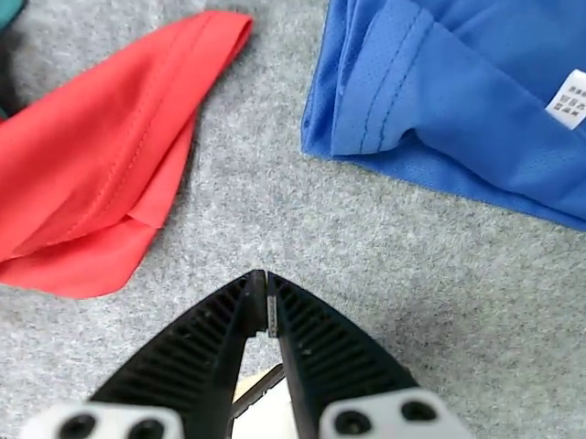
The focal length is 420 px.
true distance the spot at pixel (343, 307) to the small white label seen at (573, 95): 12.8 centimeters
depth of the small white label seen at (573, 95): 15.5 centimeters
viewer distance to the red shirt seen at (92, 164): 14.2 centimeters
range to the spot at pixel (200, 249): 18.9 centimeters
